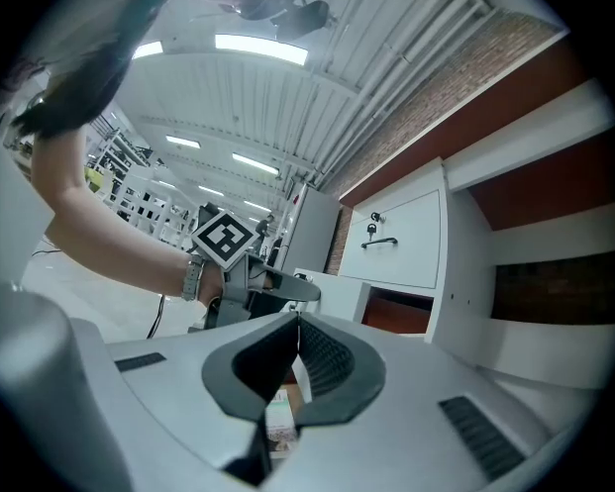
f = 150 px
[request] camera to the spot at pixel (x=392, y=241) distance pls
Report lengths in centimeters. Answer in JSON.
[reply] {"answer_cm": 28.8}
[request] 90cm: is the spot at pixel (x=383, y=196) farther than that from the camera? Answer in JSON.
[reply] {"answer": false}
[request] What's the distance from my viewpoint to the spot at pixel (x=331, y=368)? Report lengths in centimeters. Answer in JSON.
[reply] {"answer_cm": 7.1}
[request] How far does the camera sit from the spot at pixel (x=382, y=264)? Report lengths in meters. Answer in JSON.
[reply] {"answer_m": 0.308}
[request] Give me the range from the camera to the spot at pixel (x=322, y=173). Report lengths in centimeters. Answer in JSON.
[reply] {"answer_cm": 296.0}
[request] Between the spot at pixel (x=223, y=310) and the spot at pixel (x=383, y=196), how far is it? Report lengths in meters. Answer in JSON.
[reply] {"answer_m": 0.434}
